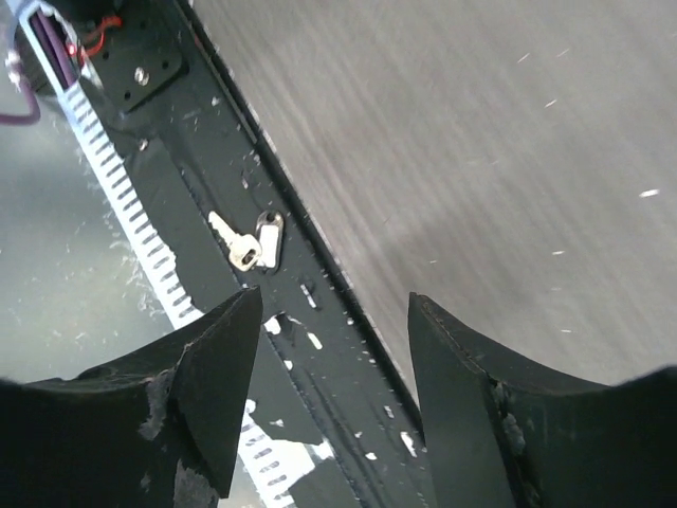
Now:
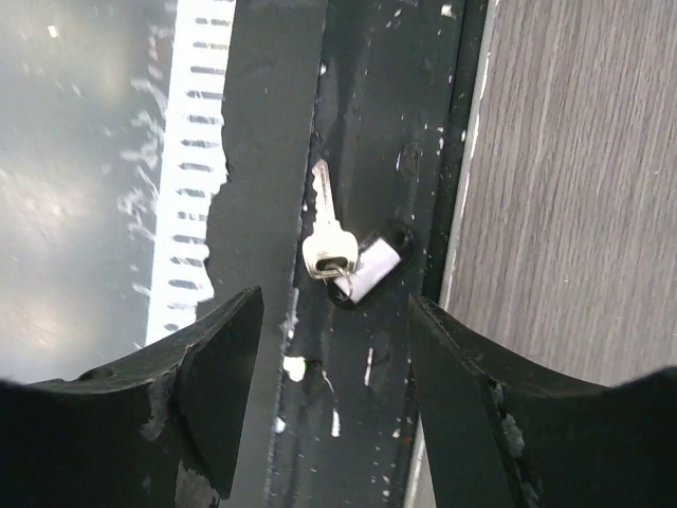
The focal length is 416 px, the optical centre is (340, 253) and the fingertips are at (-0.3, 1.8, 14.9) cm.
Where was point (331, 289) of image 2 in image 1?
[258, 269]
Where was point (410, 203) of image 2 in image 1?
[263, 197]
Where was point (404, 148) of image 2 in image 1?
[243, 175]
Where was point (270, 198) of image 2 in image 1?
[199, 248]
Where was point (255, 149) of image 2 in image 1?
[177, 231]
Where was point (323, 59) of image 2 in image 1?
[179, 167]
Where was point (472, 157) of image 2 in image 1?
[276, 151]
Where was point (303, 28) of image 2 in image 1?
[160, 161]
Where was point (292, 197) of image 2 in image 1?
[208, 240]
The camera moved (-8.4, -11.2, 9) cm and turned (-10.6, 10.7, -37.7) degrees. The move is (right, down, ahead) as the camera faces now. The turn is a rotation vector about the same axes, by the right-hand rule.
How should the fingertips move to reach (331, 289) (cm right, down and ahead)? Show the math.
Same point in image 1: (258, 269)
Lens distortion: small
Corrected for the turn = (258, 269) rotated by (10.6, -10.7, 37.7) degrees = (210, 112)
Parallax in y = 112 - 289 = -177 px
Pixels from centre = 112 - 253 = -141 px
Depth = (focal length * move down - pixels from centre * move ahead) / parallax = (416 * (-11.2) - (-141) * 9) / (-177) = (-4659.2 - (-1269)) / (-177) = -3390.2 / (-177) = 19.2 cm
Right of the camera = (x - centre x) * depth / focal length = (331 - 340) * 19.2 / 416 = -0.4 cm
Down from the camera = (y - centre y) * depth / focal length = (289 - 253) * 19.2 / 416 = 1.7 cm
From the fingertips = (right, down, depth) - fingertips = (-0.4, 1.7, 19.2) - (-0.3, 1.8, 14.9) = (-0.1, -0.1, 4.3) cm
Between the fingers? no
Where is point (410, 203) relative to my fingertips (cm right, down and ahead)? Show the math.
Same point in image 1: (263, 197)
Lens distortion: small
Corrected for the turn = (263, 197) rotated by (10.6, -10.7, 37.7) degrees = (261, 51)
Parallax in y = 51 - 203 = -152 px
Pixels from centre = 51 - 253 = -202 px
Depth = (focal length * move down - pixels from centre * move ahead) / parallax = (416 * (-11.2) - (-202) * 9) / (-152) = (-4659.2 - (-1818)) / (-152) = -2841.2 / (-152) = 18.7 cm
Right of the camera = (x - centre x) * depth / focal length = (410 - 340) * 18.7 / 416 = 3.1 cm
Down from the camera = (y - centre y) * depth / focal length = (203 - 253) * 18.7 / 416 = -2.2 cm
From the fingertips = (right, down, depth) - fingertips = (3.1, -2.2, 18.7) - (-0.3, 1.8, 14.9) = (3.4, -4.0, 3.8) cm
Between the fingers? no
